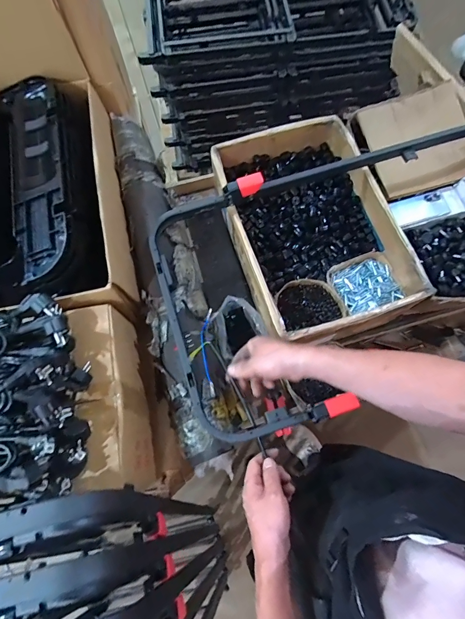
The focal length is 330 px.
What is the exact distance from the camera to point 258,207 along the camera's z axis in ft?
2.895

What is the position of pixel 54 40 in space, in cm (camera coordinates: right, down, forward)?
(-47.4, -71.7, 88.5)

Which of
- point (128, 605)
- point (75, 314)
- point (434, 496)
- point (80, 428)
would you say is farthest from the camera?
point (75, 314)

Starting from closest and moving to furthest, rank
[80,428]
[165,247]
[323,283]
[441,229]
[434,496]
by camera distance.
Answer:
[434,496] → [80,428] → [165,247] → [323,283] → [441,229]

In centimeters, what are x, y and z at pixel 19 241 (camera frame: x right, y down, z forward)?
(-41.3, -13.2, 64.6)

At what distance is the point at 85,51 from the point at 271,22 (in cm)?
106.1

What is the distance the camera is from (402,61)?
106.9cm

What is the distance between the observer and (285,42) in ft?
4.220

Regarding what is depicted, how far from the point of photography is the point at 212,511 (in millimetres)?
1276

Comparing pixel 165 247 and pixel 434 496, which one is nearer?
pixel 434 496

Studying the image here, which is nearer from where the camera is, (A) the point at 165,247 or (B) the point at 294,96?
(A) the point at 165,247

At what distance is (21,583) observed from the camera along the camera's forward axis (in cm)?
39.4

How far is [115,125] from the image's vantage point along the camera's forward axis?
0.849 metres

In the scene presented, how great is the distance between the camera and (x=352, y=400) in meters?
0.548

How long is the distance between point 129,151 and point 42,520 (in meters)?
0.766

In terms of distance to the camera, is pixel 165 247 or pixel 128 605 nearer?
pixel 128 605

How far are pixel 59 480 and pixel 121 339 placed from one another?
0.811 feet

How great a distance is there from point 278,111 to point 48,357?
1.581m

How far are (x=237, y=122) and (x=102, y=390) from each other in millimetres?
1759

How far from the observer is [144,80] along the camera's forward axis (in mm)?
2108

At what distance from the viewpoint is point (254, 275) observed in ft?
2.387

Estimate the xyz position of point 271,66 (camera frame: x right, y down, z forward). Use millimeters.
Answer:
(162, -1015, 1389)

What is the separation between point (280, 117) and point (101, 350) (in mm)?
1531
